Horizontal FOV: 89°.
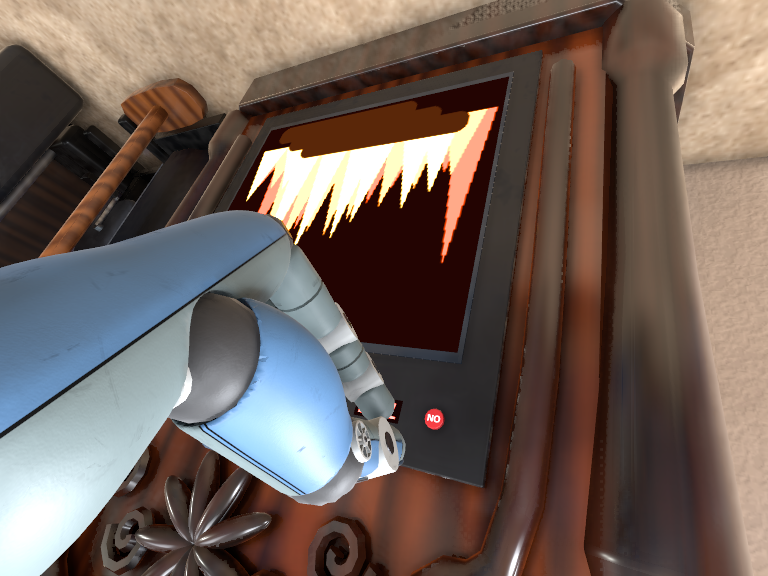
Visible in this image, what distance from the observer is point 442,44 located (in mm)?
637

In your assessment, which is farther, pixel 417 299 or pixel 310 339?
pixel 417 299

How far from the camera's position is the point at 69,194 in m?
1.387

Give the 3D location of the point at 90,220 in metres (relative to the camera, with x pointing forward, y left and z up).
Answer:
(0.892, 0.676, 0.155)

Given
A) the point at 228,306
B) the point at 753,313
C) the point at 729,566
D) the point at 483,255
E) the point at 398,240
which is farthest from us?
the point at 753,313

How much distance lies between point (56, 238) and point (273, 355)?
1.005 meters

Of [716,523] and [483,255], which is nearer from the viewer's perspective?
[716,523]

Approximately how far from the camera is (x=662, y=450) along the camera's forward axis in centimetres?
26.8

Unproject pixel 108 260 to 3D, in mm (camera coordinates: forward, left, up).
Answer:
(94, 67, 7)

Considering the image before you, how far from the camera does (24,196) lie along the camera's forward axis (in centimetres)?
127.9

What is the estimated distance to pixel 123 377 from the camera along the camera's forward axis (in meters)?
0.079

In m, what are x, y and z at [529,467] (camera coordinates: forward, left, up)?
(0.293, -0.110, -0.136)

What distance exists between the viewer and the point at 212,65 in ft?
2.972

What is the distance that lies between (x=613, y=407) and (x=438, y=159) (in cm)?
36.4

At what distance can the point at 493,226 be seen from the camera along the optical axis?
1.430ft

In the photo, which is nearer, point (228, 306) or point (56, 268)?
point (56, 268)

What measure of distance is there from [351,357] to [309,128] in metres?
0.593

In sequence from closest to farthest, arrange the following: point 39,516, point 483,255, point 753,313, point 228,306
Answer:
point 39,516
point 228,306
point 483,255
point 753,313

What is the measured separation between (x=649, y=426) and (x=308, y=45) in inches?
34.09

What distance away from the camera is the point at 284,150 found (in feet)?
2.333

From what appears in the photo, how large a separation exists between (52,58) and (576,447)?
1445 millimetres

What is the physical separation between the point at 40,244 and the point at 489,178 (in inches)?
61.00

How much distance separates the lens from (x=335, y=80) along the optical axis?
739 mm
